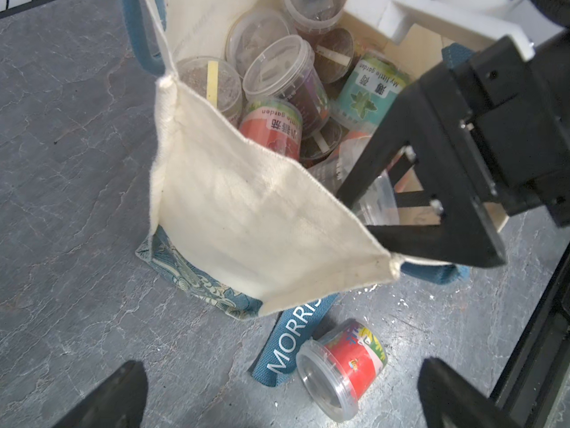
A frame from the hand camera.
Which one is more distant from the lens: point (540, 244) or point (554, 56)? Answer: point (540, 244)
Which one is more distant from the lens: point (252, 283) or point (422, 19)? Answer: point (252, 283)
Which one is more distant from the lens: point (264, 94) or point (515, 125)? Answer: point (264, 94)
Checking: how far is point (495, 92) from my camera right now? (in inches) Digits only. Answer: 4.2
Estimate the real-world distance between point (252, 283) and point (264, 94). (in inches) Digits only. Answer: 5.7
